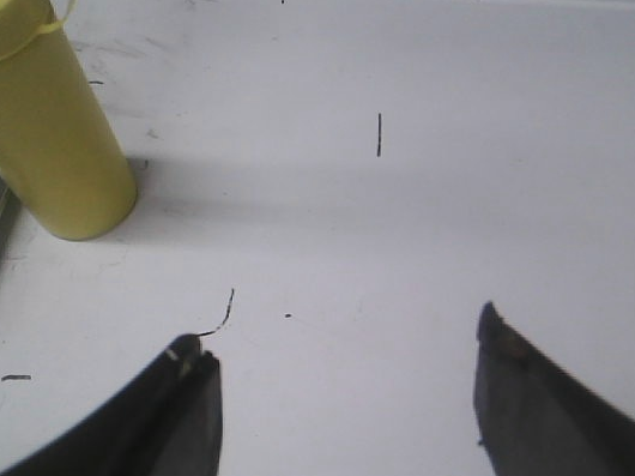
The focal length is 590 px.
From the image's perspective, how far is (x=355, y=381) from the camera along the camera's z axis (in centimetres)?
33.0

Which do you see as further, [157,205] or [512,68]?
[512,68]

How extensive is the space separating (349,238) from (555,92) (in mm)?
198

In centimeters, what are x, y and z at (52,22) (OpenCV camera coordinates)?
(-11.5, -9.4, 25.8)

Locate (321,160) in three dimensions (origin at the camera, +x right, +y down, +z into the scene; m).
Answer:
(0.003, -0.053, 0.403)

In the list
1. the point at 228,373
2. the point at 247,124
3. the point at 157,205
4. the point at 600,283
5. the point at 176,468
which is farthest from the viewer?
the point at 247,124

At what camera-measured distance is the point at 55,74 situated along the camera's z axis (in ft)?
0.882

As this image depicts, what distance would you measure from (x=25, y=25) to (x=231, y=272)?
17.4 centimetres

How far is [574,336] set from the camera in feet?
1.121

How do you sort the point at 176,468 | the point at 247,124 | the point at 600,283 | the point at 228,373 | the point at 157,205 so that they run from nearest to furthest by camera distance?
the point at 176,468
the point at 228,373
the point at 600,283
the point at 157,205
the point at 247,124

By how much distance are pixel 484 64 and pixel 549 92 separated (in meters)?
0.053

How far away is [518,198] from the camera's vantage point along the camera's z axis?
388 millimetres

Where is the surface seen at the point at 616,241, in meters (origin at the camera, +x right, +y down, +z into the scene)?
(0.189, 0.002, 0.372)

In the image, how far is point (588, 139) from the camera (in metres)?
0.411

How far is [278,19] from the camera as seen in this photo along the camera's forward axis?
1.533 feet

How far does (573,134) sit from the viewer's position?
1.354 ft

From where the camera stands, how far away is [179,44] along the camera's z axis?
452 millimetres

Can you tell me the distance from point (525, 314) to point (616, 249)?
78 millimetres

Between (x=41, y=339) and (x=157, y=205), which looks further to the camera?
(x=157, y=205)

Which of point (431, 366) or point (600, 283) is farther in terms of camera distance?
point (600, 283)

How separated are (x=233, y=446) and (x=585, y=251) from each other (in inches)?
9.45

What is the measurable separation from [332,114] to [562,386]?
1.158ft

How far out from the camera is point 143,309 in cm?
35.0
